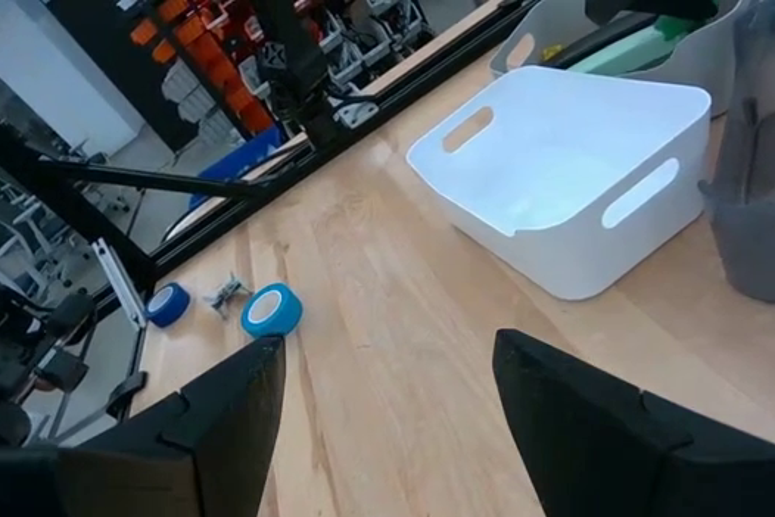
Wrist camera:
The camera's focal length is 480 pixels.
**Would shoving the white bin at pixel (x=565, y=184) rightward bring it closer to the middle of the picture?
A. yes B. no**
B

**Which side edge of the image, right or left, would the white bin at pixel (x=565, y=184) reach first if pushed sideways along the shortest route out?
A. right B. left**
A

